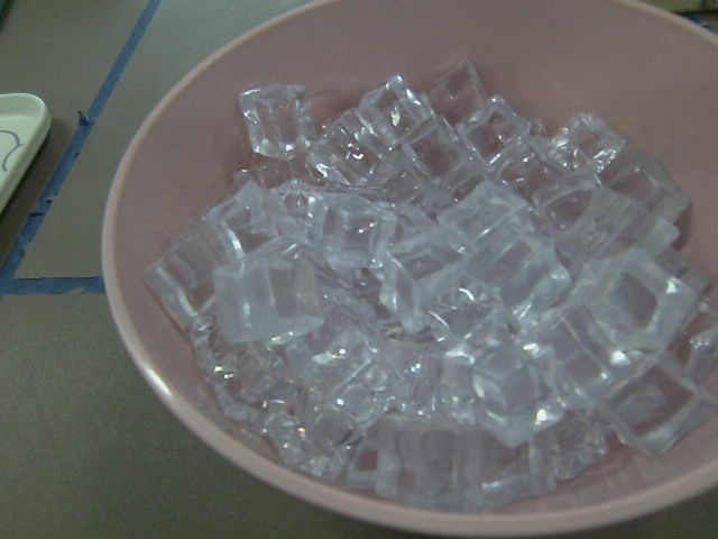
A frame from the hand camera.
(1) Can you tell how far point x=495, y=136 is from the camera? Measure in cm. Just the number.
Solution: 21.2
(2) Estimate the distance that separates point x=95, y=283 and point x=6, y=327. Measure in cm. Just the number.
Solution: 4.5
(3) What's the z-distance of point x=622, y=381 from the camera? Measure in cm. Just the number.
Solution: 14.5
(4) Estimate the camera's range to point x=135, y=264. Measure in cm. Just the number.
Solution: 15.1
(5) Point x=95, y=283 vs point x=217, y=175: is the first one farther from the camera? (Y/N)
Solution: Y
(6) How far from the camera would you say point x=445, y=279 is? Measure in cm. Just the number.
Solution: 17.1
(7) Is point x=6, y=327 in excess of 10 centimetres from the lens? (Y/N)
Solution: Y
